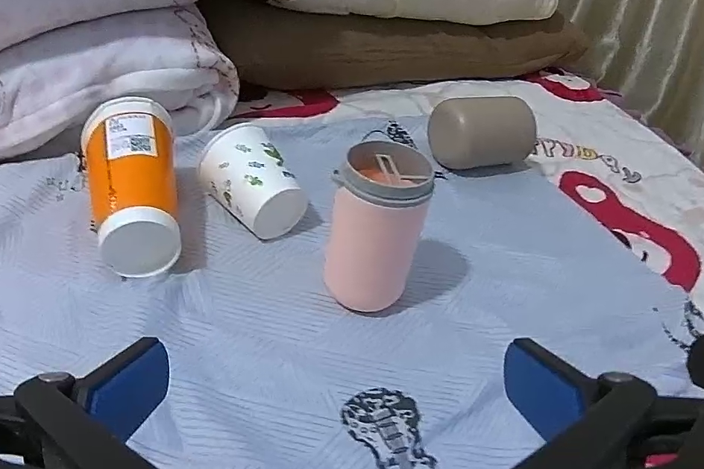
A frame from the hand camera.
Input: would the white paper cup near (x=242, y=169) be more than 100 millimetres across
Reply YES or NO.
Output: NO
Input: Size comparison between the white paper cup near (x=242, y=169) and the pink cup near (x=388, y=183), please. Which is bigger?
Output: The pink cup is larger.
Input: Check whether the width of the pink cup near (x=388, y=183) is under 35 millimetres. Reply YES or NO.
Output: NO
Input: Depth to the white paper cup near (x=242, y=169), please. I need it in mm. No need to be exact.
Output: It's roughly 442 millimetres from the lens.
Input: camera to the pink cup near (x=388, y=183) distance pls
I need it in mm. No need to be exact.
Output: It's roughly 358 millimetres from the lens.
